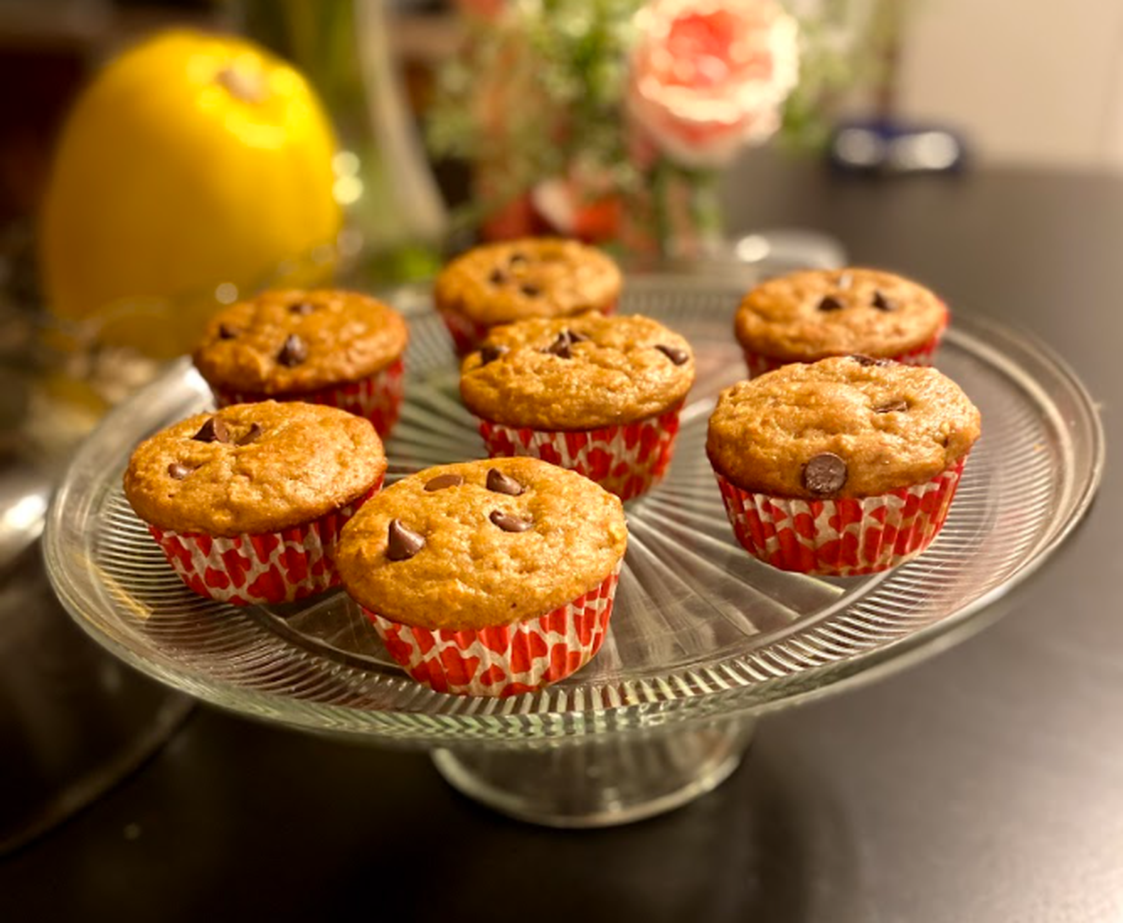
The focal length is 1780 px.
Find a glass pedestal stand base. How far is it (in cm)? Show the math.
Location: (601, 775)
Endpoints: (457, 789), (739, 758)
Size in pixels = sqrt((739 - 457)^2 + (789 - 758)^2) = 284 px
Actual size: about 8.4 cm
Distance = focal length * actual size / size in pixels = 1780 * 8.4 / 284 = 52.6 cm
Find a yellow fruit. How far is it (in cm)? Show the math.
Location: (186, 186)
Endpoints: (68, 317), (290, 68)
Size in pixels = sqrt((290 - 68)^2 + (317 - 68)^2) = 334 px
Actual size: about 12.9 cm
Distance = focal length * actual size / size in pixels = 1780 * 12.9 / 334 = 68.7 cm
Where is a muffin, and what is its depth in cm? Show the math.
Location: (487, 573)
Endpoints: (342, 576), (618, 570)
Size in pixels = sqrt((618 - 342)^2 + (576 - 570)^2) = 276 px
Actual size: about 7.4 cm
Distance = focal length * actual size / size in pixels = 1780 * 7.4 / 276 = 47.7 cm
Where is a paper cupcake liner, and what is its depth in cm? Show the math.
Location: (502, 649)
Endpoints: (398, 662), (606, 629)
Size in pixels = sqrt((606 - 398)^2 + (662 - 629)^2) = 211 px
Actual size: about 5.6 cm
Distance = focal length * actual size / size in pixels = 1780 * 5.6 / 211 = 47.2 cm
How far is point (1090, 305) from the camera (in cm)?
79.0
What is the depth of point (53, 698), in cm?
52.7
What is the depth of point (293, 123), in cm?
69.3
